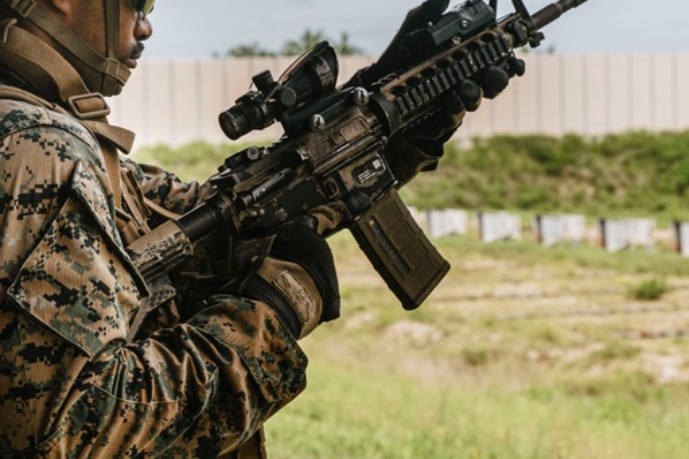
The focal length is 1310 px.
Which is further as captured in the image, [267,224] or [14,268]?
[267,224]

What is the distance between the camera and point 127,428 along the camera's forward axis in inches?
71.1

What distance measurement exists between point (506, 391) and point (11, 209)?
30.1 ft

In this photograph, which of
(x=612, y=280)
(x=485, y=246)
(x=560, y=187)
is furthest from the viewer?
(x=560, y=187)

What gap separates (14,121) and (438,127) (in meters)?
1.15

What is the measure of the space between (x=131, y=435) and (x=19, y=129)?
0.46 m

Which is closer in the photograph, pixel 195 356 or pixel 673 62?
pixel 195 356

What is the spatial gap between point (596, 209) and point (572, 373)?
112 feet

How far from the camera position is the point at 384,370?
11.7m

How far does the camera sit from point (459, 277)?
2206 centimetres

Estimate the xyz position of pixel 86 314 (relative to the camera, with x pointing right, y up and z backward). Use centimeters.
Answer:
(-35, -12, -181)

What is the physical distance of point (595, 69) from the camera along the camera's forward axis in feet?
157

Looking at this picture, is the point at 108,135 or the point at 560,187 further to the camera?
the point at 560,187

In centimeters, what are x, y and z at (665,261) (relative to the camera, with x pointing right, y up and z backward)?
(578, -58, -2327)

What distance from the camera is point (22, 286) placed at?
5.83 ft

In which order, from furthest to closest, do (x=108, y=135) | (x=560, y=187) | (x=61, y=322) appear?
1. (x=560, y=187)
2. (x=108, y=135)
3. (x=61, y=322)

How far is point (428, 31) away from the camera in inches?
111

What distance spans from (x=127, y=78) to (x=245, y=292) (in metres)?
0.45

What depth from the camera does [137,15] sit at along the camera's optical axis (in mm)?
2190

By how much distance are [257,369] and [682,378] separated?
1057 cm

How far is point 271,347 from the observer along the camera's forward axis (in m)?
1.97

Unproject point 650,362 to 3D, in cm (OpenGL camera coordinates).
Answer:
(298, -130, -1257)

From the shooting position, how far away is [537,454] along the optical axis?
7416 millimetres
